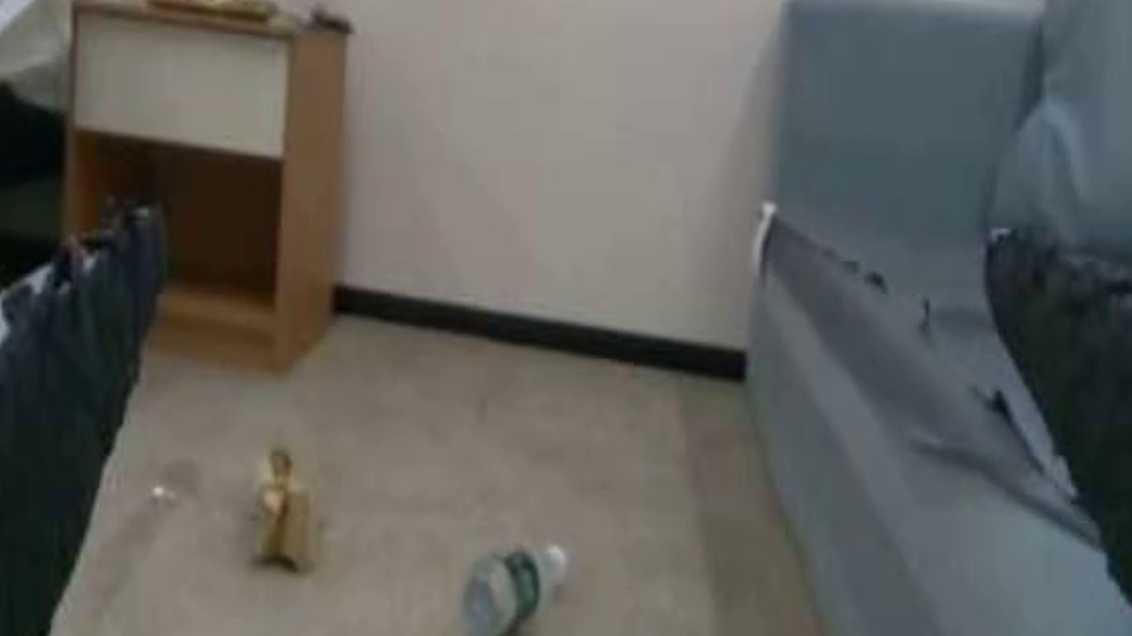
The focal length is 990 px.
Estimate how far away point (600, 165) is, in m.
1.971
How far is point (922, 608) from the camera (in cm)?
70.3
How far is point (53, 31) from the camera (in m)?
1.561
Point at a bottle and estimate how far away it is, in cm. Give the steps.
Location: (511, 582)
Endpoints: (483, 557), (536, 610)
Span in pixels = sqrt((536 - 483)**2 + (610 - 557)**2) = 75 px
Real span ~ 7.7 cm
Distance = focal length * real span / span in pixels = 990 * 7.7 / 75 = 101.6 cm
